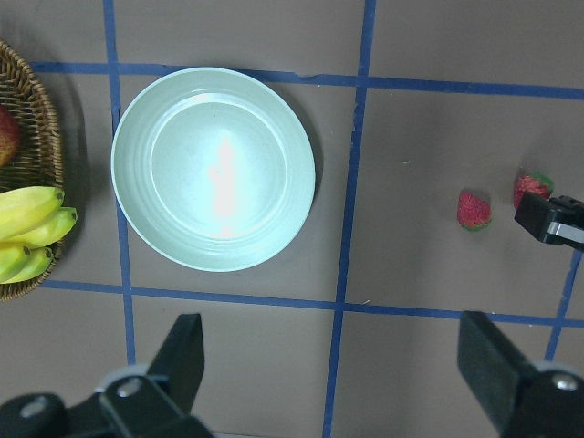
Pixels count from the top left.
Operator: Which side would I find the plate seen at (213, 160) on relative to my fingers, left or right?
Robot: left
Operator: fingertips to the basket seen at (37, 163) under 0.18 meters?
Robot: no
Operator: how much up/down does the arm need to go, in the gripper's own frame, to face the plate seen at (213, 160) straight on
I need it in metres. No need to be exact.
Robot: up 0.04 meters
Operator: Ignoring left-right and up-down, how far ahead of the fingers along the gripper's pointing direction is the plate seen at (213, 160)? I need it in metres. No need to be exact.
Robot: 0.27 meters
